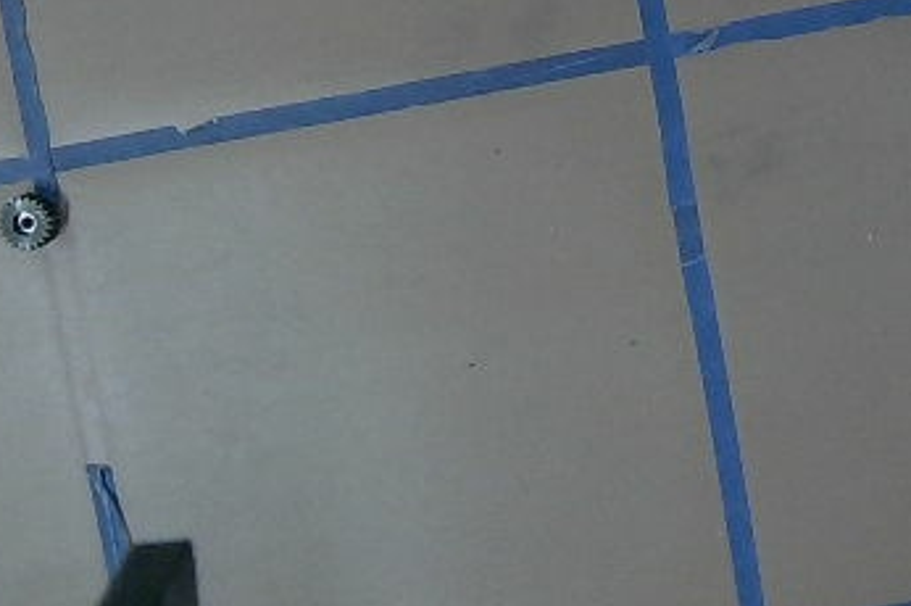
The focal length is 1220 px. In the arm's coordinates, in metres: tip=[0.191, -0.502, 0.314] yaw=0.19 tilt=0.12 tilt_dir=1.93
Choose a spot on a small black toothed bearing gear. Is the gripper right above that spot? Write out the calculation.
Small black toothed bearing gear: at (30, 220)
Going straight down, the gripper lands at: (523, 271)
Error right in the picture ≈ -0.193 m
Error up in the picture ≈ 0.026 m
Picture right, in the arm's axes = (cos(yaw), sin(yaw)) = (cos(0.19), sin(0.19)) = (0.982, 0.189)
Picture up, in the arm's axes = (-sin(yaw), cos(yaw)) = (-0.189, 0.982)
Move = error right × picture right + error up × picture up = -0.193 × (0.982, 0.189) + 0.026 × (-0.189, 0.982) = (-0.194, -0.011) m
Goal = tip + move = (0.191, -0.502) + (-0.194, -0.011) = (-0.003, -0.513) m
Distance to move = √((-0.194)² + (-0.011)²) = 0.194 m
Lined up (within 0.02 m)? 0.194 ≥ 0.02, so no
